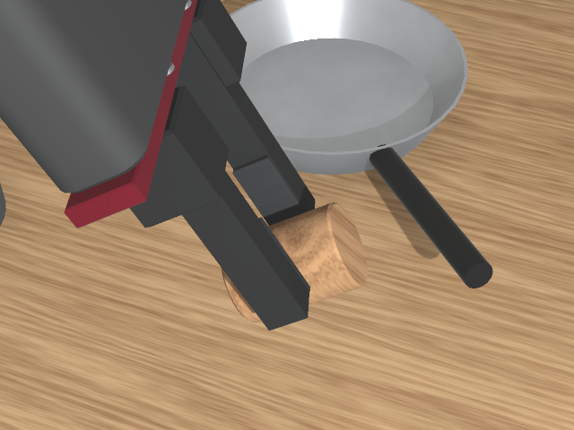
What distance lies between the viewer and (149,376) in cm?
77.5

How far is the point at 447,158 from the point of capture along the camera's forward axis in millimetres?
929

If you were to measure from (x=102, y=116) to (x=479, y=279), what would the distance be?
0.549m

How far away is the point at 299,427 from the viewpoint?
74.2 cm

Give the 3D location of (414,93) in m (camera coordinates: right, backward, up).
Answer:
(0.117, -0.985, 0.111)

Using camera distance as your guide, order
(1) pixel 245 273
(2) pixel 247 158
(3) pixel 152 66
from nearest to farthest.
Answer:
(3) pixel 152 66 → (1) pixel 245 273 → (2) pixel 247 158

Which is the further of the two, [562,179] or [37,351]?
[562,179]

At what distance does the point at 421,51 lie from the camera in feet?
3.304

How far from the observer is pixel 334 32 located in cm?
104.5

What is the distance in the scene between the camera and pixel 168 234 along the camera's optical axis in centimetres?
87.3

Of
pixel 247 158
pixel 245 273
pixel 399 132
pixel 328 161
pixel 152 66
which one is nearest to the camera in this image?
pixel 152 66

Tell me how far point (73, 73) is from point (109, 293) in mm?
615

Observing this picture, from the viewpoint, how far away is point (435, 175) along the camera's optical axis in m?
0.915

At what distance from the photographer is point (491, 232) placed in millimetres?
867

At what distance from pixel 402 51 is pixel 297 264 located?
0.727 m

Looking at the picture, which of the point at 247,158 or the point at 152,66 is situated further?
the point at 247,158

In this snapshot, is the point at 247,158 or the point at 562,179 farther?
the point at 562,179

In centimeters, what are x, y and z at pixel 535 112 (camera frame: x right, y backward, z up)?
(22.3, -96.9, 9.2)

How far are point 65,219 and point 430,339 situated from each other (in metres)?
0.316

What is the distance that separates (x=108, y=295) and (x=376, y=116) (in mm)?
295

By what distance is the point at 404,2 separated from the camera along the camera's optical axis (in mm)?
1016

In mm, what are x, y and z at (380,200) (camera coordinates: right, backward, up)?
(78, -895, 12)
